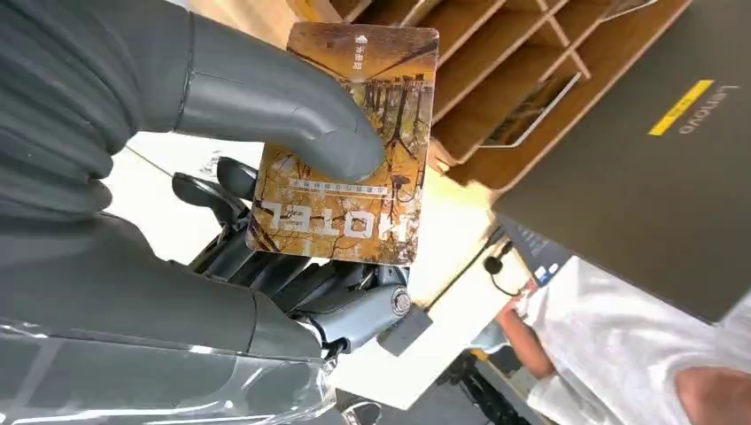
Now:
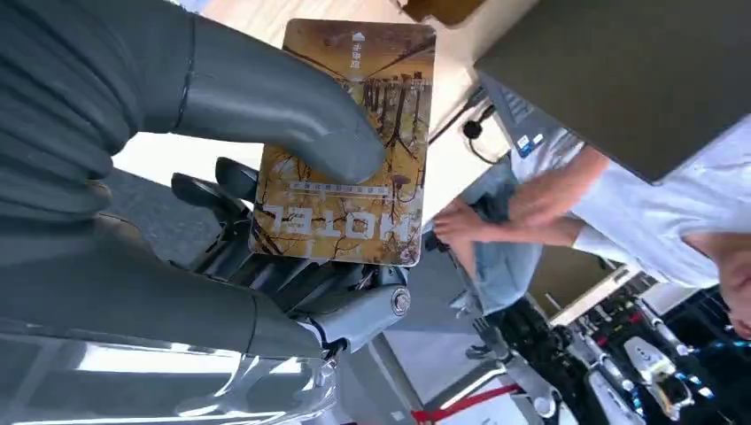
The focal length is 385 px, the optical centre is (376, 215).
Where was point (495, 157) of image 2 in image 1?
[515, 289]
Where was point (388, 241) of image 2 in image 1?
moved
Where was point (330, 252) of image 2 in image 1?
moved
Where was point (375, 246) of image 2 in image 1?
moved
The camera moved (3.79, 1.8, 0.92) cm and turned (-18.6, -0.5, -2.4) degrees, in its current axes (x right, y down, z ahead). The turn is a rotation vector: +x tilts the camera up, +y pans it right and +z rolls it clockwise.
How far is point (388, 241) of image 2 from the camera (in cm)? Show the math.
Same point in image 1: it moved, so can't triangulate
Depth ~ 11.8 cm
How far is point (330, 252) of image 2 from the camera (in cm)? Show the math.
Same point in image 1: it moved, so can't triangulate
Depth ~ 11.9 cm
